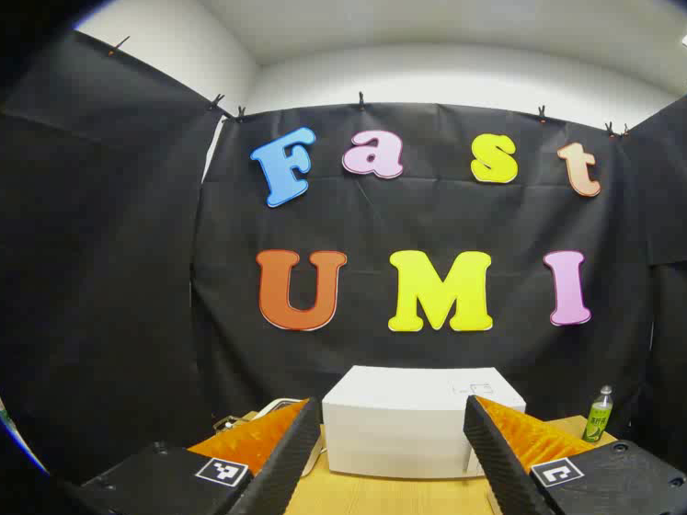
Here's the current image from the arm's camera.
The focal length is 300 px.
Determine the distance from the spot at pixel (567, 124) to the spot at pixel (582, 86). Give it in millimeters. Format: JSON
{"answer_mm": 423}
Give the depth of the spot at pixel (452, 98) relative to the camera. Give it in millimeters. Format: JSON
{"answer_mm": 1085}
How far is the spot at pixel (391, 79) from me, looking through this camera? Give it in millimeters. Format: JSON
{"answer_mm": 1195}
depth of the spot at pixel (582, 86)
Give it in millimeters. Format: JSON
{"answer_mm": 903}
